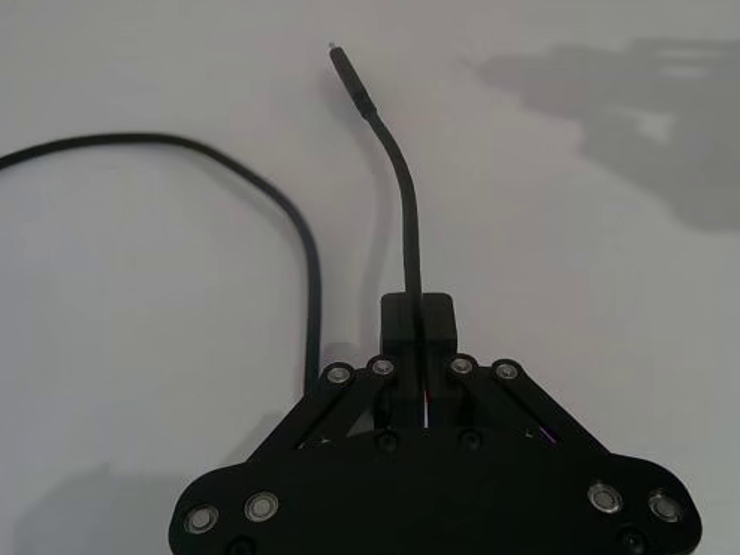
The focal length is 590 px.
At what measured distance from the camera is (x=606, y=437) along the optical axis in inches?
6.51

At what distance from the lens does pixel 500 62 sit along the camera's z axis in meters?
0.255

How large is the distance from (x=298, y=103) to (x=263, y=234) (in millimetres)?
70

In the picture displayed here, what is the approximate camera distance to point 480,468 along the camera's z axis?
106 millimetres

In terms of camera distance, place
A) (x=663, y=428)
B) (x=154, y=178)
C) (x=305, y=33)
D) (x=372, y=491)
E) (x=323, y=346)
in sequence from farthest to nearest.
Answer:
(x=305, y=33) > (x=154, y=178) > (x=323, y=346) > (x=663, y=428) > (x=372, y=491)

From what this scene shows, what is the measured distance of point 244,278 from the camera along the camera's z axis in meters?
0.213

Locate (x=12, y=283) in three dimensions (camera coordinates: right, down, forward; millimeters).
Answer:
(-132, 2, 222)

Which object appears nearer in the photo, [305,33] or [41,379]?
[41,379]

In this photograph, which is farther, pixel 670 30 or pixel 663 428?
pixel 670 30

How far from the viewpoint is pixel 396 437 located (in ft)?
0.375

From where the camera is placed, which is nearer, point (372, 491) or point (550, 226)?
point (372, 491)

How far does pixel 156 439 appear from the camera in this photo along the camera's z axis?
186 millimetres

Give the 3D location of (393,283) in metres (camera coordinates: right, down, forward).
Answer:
(0.008, 0.002, 0.205)

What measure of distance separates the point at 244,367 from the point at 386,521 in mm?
107

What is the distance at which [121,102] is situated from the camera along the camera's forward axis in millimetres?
268

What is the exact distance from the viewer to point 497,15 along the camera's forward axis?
0.898 ft

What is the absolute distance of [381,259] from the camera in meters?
0.211

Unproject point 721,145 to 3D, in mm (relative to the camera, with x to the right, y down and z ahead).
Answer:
(132, -49, 212)

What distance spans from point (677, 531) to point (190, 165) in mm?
213

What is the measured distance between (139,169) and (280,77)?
0.075m

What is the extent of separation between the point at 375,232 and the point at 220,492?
128 millimetres

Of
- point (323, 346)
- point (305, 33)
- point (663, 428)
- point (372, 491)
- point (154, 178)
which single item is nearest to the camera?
point (372, 491)

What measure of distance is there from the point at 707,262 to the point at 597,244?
0.035 meters
